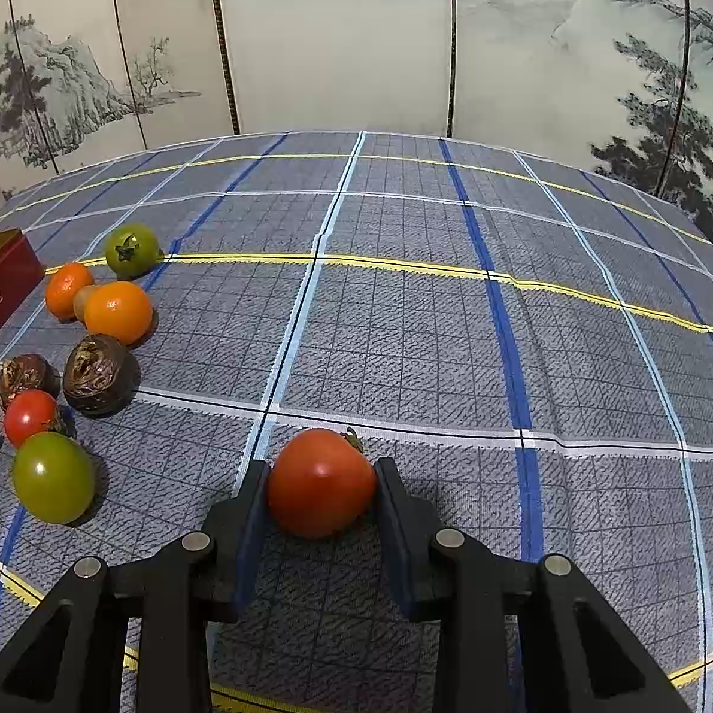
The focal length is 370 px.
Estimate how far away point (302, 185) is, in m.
0.294
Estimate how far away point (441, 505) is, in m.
0.118
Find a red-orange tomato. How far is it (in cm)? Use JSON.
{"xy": [319, 482], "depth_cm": 9.9}
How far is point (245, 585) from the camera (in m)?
0.070
